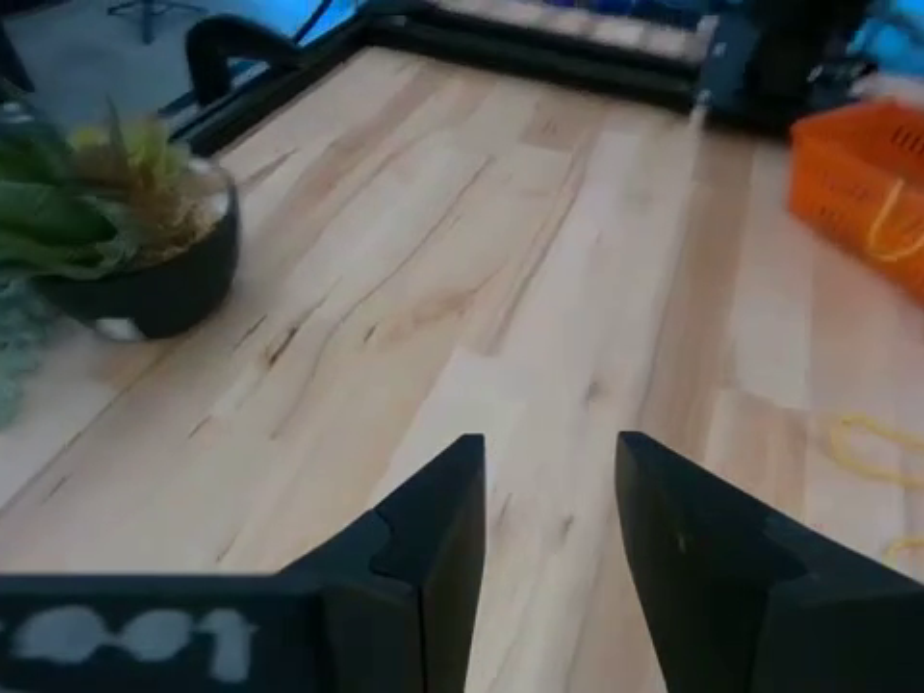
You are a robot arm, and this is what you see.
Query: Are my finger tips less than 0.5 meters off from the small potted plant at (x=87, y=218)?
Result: Yes
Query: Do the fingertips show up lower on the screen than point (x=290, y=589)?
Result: No
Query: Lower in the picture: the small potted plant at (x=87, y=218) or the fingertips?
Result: The fingertips
